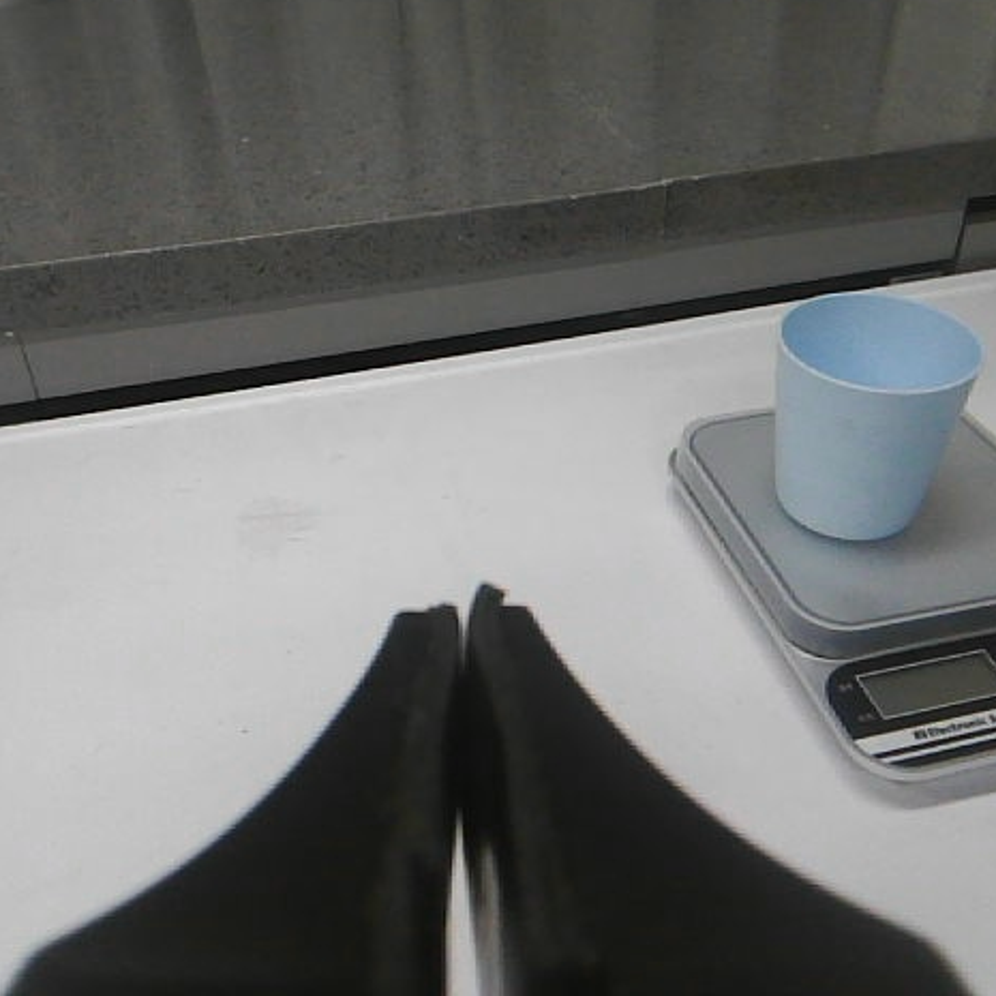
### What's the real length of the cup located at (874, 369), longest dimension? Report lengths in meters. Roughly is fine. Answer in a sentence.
The true length of the cup located at (874, 369), not its pixel size, is 0.10 m.

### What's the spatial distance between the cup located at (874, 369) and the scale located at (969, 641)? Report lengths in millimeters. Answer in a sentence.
Measured in 3D, the distance from the cup located at (874, 369) to the scale located at (969, 641) is 117 mm.

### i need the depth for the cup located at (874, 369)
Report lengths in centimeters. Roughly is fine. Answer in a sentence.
Measured from the camera, the cup located at (874, 369) is 45 cm away.

